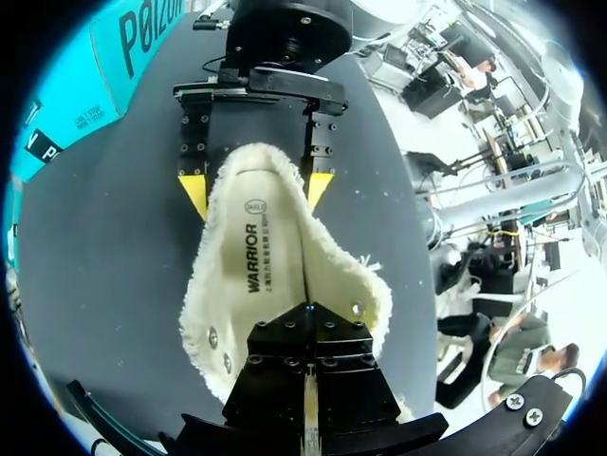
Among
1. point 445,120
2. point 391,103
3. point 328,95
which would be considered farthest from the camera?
point 445,120

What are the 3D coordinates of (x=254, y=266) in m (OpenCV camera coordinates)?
(-0.041, 0.025, 0.147)

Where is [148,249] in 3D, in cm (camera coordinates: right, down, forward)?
(-13.9, 1.4, 13.2)

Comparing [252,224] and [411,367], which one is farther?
[411,367]

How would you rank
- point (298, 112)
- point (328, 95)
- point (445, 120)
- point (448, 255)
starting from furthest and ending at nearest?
point (445, 120), point (448, 255), point (298, 112), point (328, 95)

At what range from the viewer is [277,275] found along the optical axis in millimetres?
151

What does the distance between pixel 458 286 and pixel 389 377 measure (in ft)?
5.824

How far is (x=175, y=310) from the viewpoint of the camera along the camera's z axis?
13.4 centimetres

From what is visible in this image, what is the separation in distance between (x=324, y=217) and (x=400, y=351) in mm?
205

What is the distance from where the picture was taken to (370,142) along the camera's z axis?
24.9cm

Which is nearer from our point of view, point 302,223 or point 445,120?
point 302,223

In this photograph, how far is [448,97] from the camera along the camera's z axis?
128.1 cm

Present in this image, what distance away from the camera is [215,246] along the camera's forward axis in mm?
94

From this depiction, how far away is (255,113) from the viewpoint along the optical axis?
0.625ft

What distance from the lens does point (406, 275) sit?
23.5 cm

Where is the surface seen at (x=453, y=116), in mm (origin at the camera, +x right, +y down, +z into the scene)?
(2390, -1933, 2231)

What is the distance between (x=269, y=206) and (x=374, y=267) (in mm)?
134

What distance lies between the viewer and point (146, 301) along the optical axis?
0.124 m

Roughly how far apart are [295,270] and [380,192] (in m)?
0.154

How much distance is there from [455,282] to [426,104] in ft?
5.708

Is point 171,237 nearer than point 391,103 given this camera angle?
Yes

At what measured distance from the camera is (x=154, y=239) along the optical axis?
13.6 centimetres

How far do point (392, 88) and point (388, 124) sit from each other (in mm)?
1889
